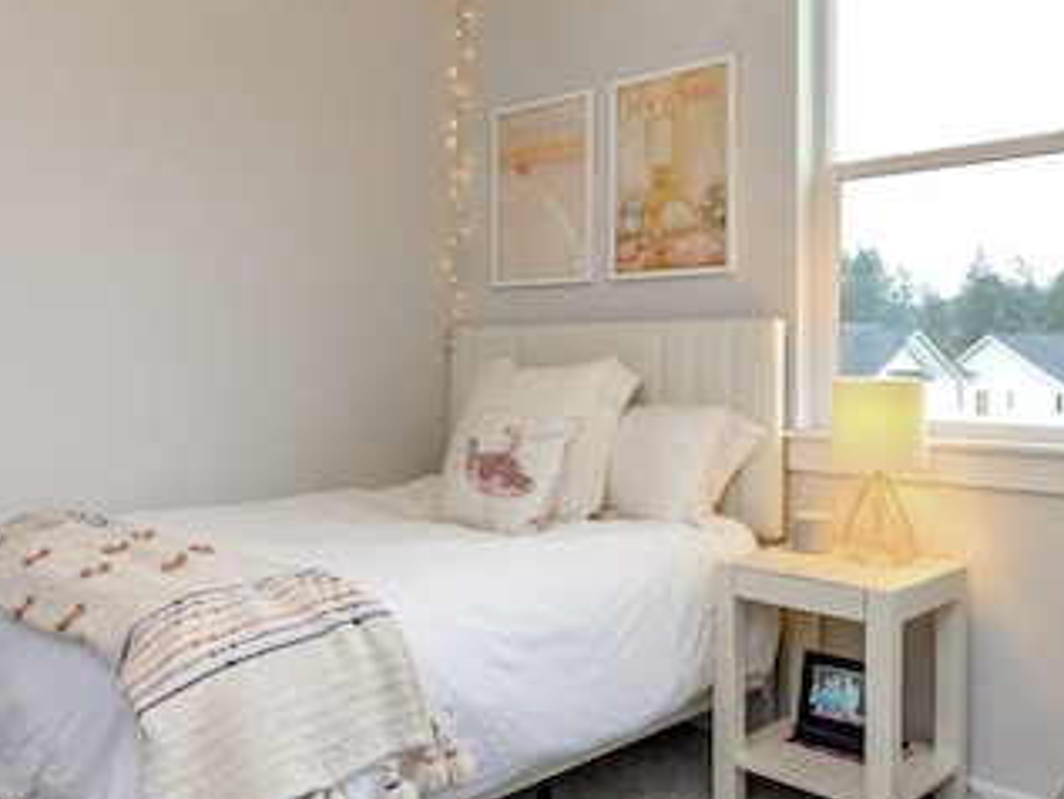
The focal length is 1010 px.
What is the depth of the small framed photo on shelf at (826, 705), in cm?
246.3
